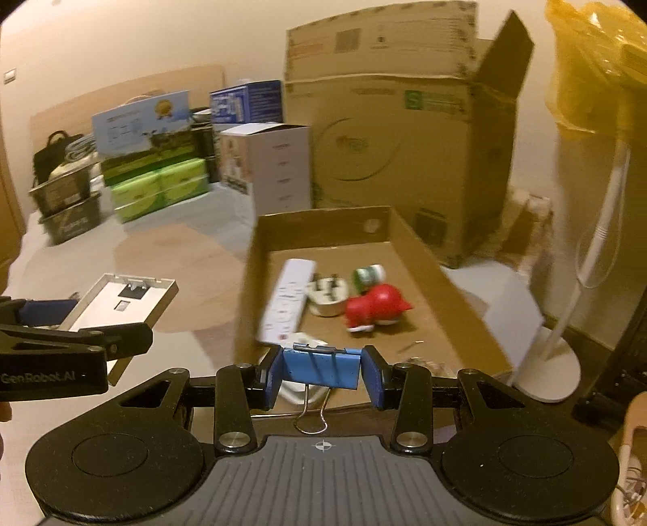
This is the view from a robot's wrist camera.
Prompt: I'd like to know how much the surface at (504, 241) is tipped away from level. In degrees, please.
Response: 0

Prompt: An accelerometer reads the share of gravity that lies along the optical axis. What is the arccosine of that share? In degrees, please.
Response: 57

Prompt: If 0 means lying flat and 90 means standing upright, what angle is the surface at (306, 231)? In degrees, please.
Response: 88

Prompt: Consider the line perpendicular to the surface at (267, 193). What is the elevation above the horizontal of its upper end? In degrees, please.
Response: 1

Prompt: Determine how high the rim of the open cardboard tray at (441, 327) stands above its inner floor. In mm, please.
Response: 60

